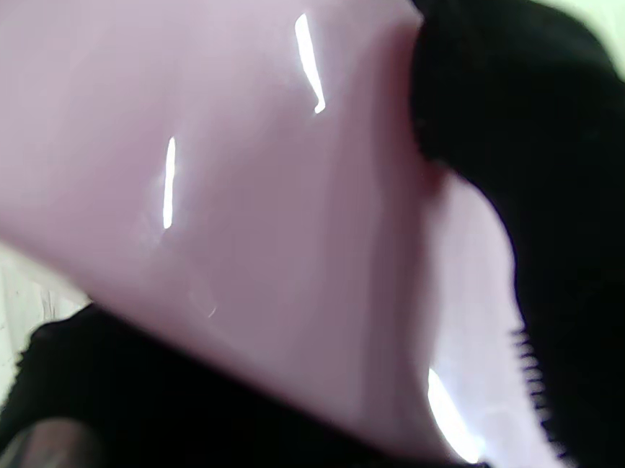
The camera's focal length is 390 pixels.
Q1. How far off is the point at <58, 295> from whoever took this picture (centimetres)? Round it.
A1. Approximately 39 centimetres.

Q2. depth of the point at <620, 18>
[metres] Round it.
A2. 0.54 metres.

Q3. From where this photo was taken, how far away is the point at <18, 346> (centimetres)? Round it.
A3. Roughly 34 centimetres.

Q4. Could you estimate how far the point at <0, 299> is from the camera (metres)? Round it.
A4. Close to 0.29 metres.

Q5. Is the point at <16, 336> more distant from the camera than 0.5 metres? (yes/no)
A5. no

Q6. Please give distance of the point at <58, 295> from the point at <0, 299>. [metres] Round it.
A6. Just about 0.11 metres.

